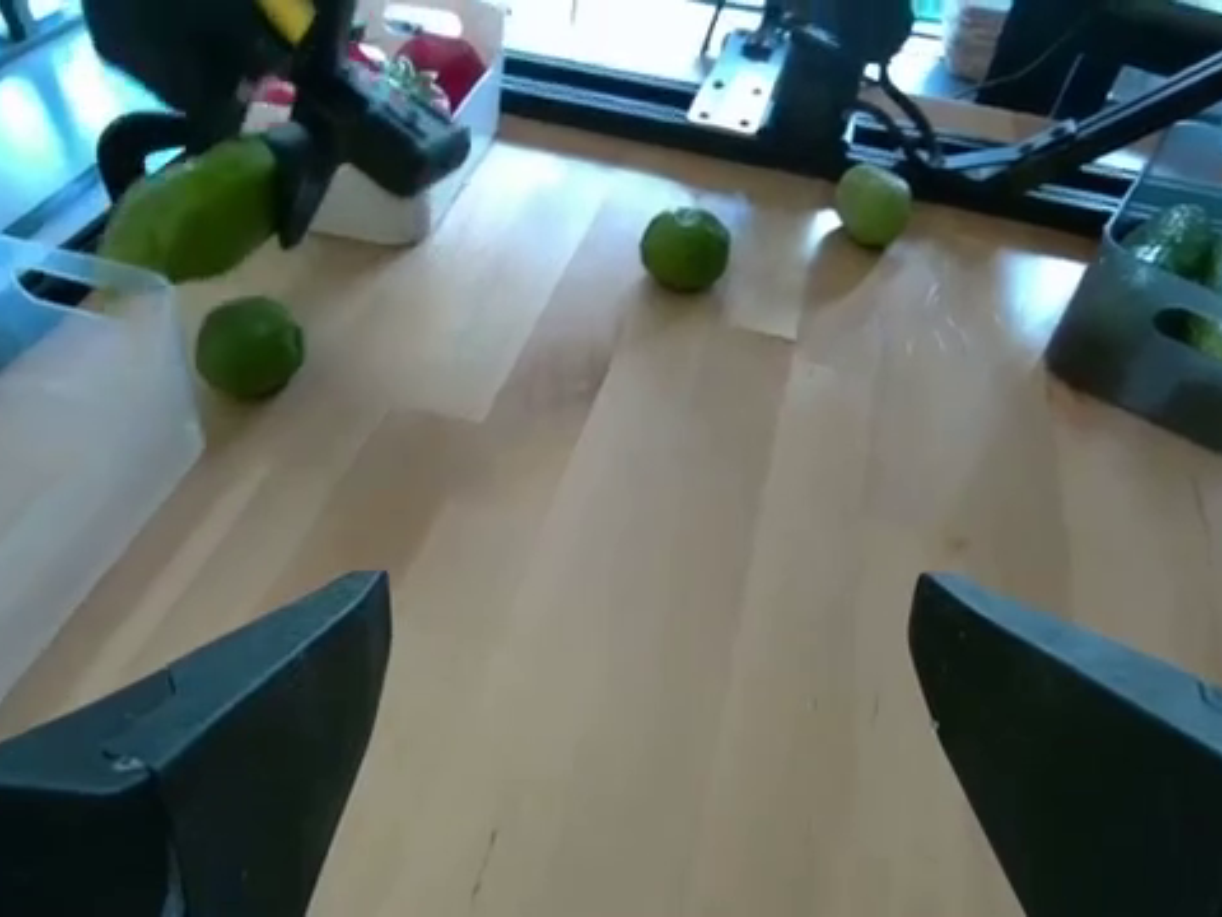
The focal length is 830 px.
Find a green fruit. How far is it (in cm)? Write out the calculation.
Location: (688, 238)
Edges: (655, 217), (716, 279)
Size in the image = √((716 - 655)² + (279 - 217)²) = 87 px
Physical size ≈ 5.0 cm
Distance = focal length · physical size / size in the image = 830 · 5.0 / 87 = 47.7 cm
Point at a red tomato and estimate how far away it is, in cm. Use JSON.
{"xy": [446, 54], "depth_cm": 55.3}
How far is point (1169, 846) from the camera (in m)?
0.064
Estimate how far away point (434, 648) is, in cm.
33.0
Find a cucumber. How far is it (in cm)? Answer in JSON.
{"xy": [1169, 243], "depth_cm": 48.3}
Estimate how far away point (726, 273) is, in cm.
50.8
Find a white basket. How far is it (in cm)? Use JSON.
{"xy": [365, 215], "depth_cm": 49.3}
